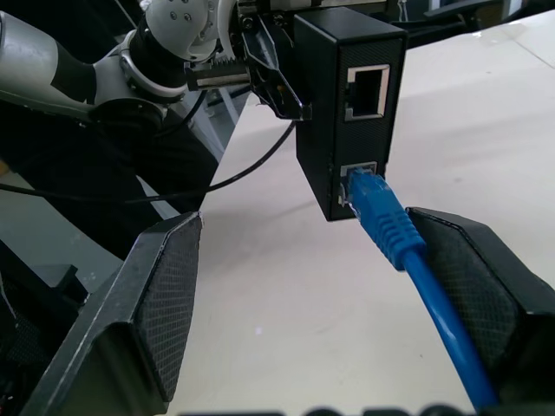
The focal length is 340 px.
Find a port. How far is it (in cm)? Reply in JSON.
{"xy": [367, 81], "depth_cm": 10.6}
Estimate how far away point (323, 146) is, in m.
0.121
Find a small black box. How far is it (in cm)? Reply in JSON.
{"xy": [349, 54], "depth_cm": 9.7}
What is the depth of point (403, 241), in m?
0.088
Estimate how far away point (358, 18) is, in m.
0.114
